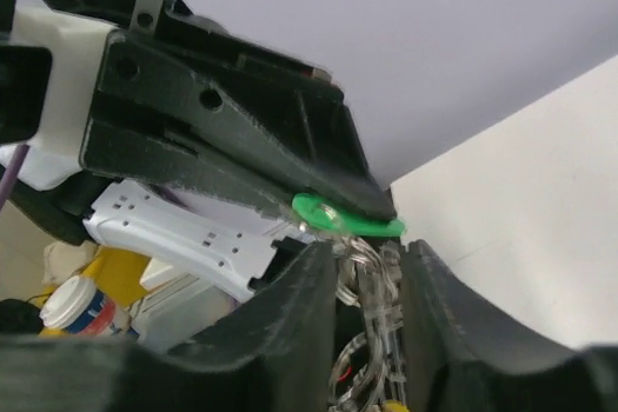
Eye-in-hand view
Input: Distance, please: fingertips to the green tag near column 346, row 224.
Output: Approximately 1.3 in.
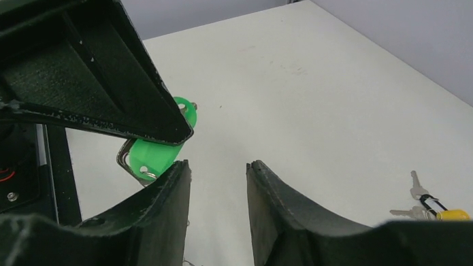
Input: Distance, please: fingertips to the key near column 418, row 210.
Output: Approximately 15.6 in.
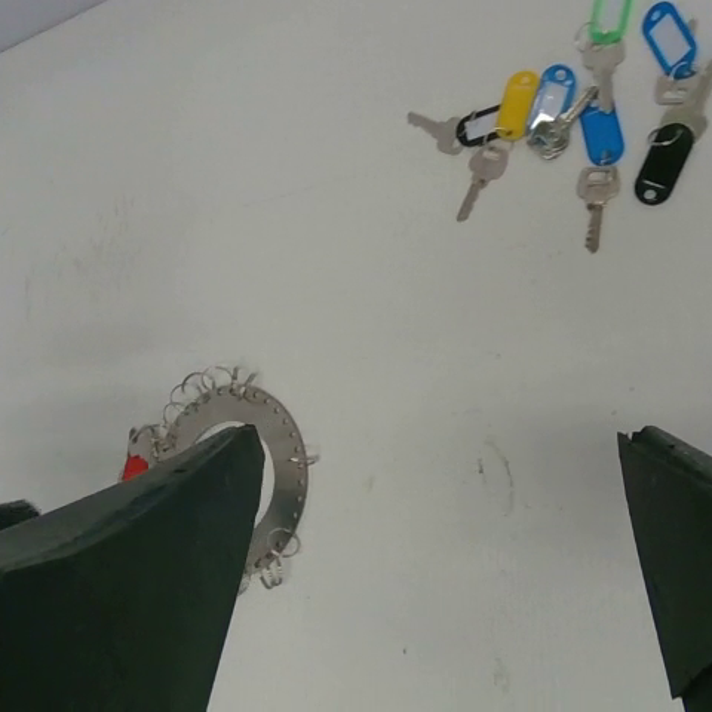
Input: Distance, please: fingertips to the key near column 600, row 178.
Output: Approximately 11.0 in.
